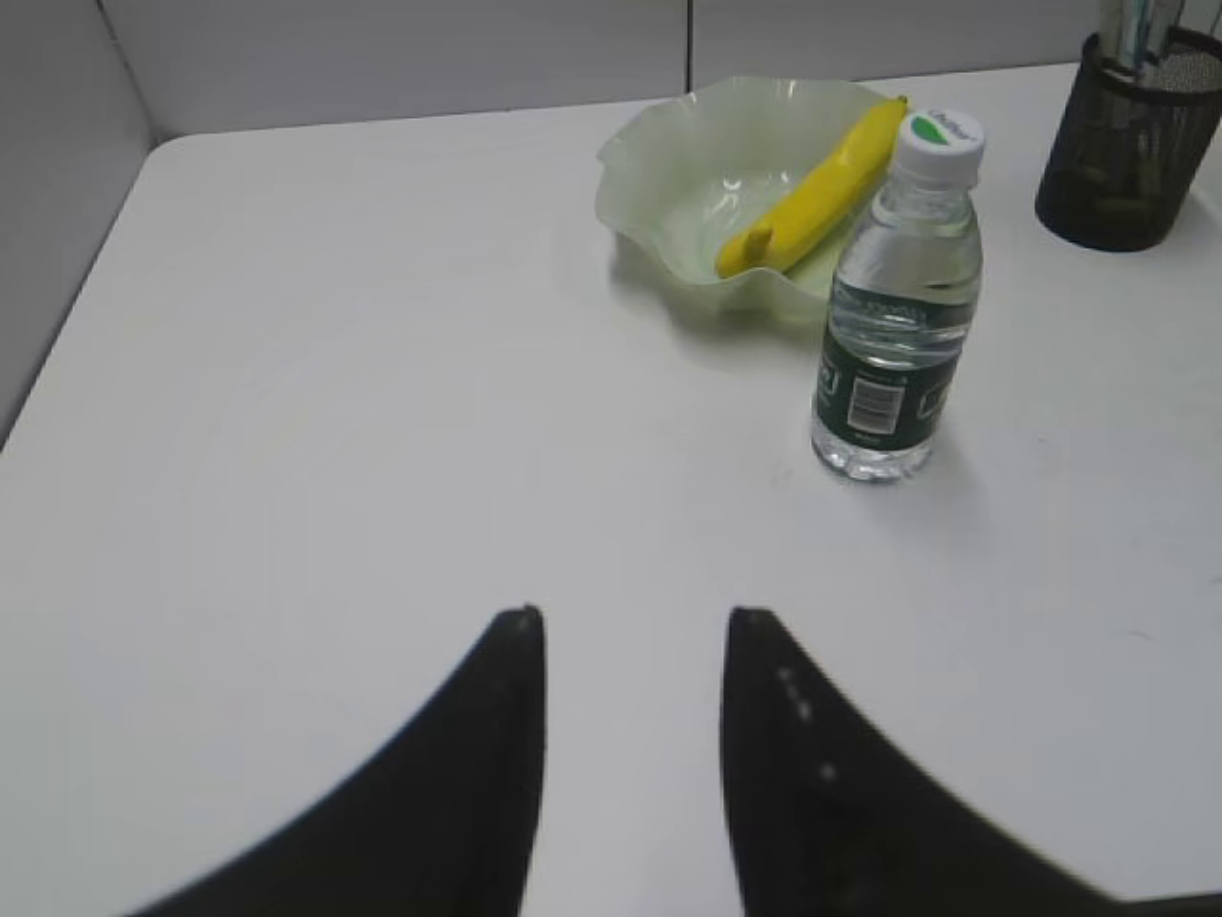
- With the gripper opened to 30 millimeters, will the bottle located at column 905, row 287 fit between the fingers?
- No.
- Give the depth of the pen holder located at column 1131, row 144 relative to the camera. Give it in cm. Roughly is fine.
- 51 centimeters.
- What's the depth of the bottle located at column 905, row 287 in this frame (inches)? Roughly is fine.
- 14 inches.
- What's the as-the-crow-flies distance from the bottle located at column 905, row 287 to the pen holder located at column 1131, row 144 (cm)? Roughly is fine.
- 24 centimeters.
